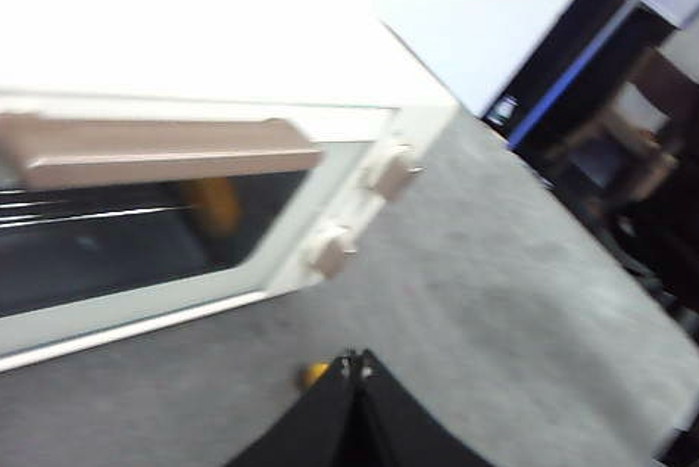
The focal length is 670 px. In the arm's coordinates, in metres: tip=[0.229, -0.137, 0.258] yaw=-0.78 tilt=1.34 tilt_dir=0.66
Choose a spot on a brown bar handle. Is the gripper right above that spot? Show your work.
Brown bar handle: pixel (55, 152)
Where the gripper would land: below the picture
Error right in the picture: about -0.079 m
Error up in the picture: about 0.097 m
Picture right, in the arm's axes = (cos(yaw), sin(yaw)) = (cos(-0.78), sin(-0.78)) = (0.711, -0.703)
Picture up, in the arm's axes = (-sin(yaw), cos(yaw)) = (0.703, 0.711)
Move = error right * picture right + error up * picture up = -0.079 * (0.711, -0.703) + 0.097 * (0.703, 0.711) = (0.012, 0.125) m
Goal = tip + move = (0.229, -0.137) + (0.012, 0.125) = (0.241, -0.012) m
Distance to move = sqrt(0.012^2 + 0.125^2) = 0.126 m
Lined up (within 0.02 m)? 0.126 >= 0.02, so no
